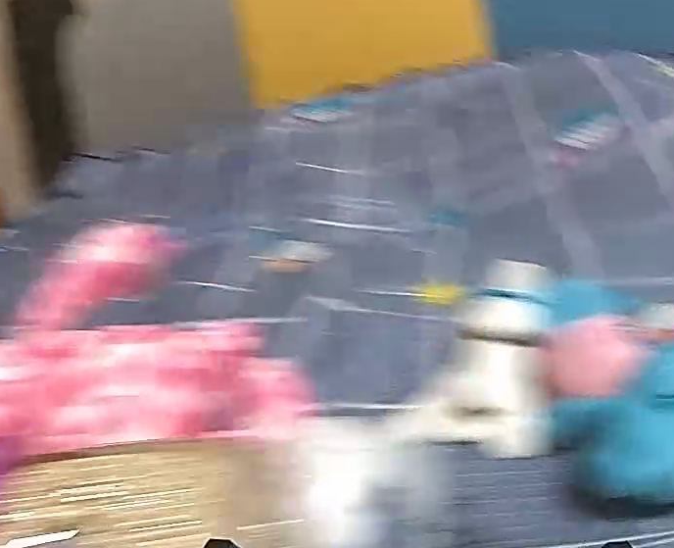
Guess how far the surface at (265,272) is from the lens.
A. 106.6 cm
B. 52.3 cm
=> B. 52.3 cm
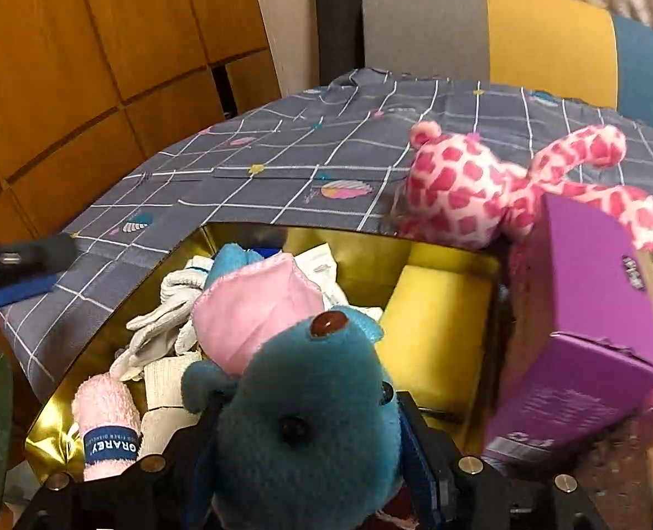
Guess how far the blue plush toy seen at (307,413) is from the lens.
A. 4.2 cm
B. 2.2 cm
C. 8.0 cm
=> C. 8.0 cm
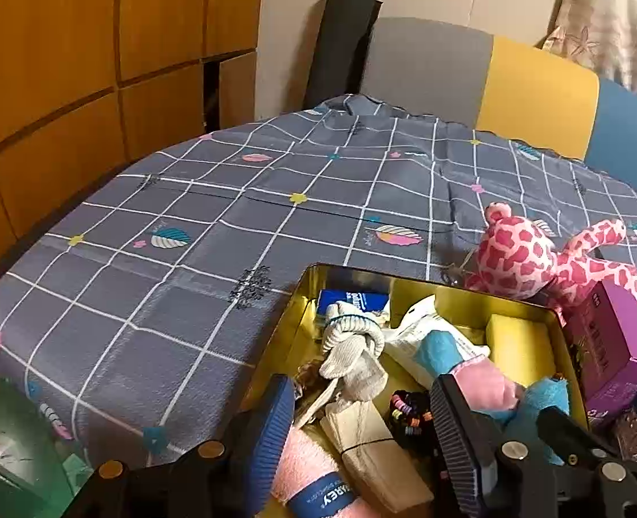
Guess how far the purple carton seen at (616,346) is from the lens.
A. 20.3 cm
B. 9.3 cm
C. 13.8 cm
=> A. 20.3 cm
